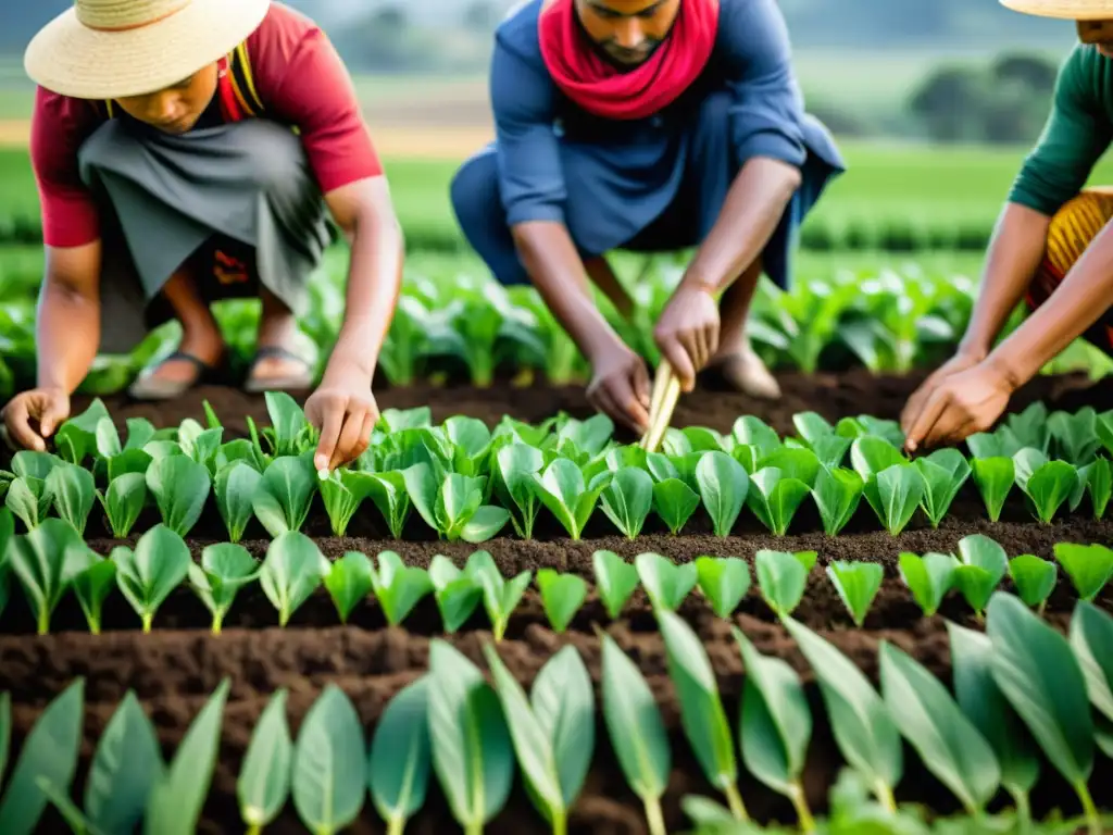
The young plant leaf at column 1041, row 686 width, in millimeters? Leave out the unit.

78

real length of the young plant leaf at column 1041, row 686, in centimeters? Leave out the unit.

21.2

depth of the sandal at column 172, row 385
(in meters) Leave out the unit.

2.828

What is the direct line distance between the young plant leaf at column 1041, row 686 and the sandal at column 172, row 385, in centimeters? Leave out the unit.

153.6

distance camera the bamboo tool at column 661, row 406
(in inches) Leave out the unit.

96.1

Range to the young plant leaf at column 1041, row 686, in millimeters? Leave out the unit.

1788

